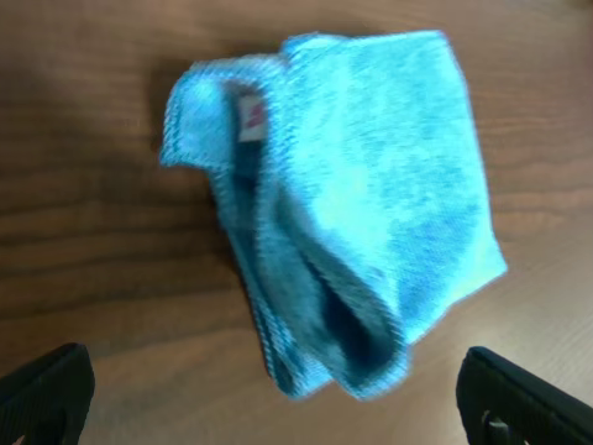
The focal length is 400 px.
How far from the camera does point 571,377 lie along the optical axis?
0.989ft

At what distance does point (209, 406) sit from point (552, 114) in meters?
0.386

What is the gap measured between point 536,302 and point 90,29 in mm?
315

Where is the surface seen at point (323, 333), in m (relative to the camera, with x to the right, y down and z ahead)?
(0.008, 0.036, 0.132)

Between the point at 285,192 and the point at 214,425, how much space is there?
0.087m

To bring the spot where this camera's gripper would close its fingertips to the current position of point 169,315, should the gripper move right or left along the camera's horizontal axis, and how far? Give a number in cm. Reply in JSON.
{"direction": "left", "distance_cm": 3.8}

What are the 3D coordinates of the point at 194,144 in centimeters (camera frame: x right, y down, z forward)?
(-3.4, -2.6, 13.1)

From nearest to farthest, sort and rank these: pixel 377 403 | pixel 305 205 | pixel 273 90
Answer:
pixel 273 90 → pixel 305 205 → pixel 377 403

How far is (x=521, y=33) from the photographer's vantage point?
36.8 cm

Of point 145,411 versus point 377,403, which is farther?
point 377,403

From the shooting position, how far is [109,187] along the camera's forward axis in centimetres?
13.5

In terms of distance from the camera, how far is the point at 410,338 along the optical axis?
162 millimetres

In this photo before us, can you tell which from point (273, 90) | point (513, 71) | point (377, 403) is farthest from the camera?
point (513, 71)

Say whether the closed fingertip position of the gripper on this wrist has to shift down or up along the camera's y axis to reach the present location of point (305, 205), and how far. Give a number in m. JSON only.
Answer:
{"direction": "up", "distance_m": 0.040}

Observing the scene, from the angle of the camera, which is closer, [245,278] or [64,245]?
[64,245]

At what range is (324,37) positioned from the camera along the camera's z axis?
0.425ft

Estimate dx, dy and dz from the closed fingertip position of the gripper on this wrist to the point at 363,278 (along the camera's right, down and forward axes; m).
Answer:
(0.029, -0.015, 0.040)

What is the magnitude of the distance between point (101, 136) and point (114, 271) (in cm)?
4.7

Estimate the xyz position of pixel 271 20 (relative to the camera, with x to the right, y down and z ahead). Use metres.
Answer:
(-0.013, -0.098, 0.194)

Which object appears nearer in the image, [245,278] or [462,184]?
[245,278]

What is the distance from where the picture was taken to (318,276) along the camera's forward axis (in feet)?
0.445

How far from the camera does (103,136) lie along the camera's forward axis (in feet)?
0.448

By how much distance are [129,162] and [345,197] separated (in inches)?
3.24

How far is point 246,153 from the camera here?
0.462 feet

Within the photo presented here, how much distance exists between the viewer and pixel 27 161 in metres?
0.121

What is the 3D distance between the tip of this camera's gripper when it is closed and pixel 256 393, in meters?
0.067

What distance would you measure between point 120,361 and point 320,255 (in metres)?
0.074
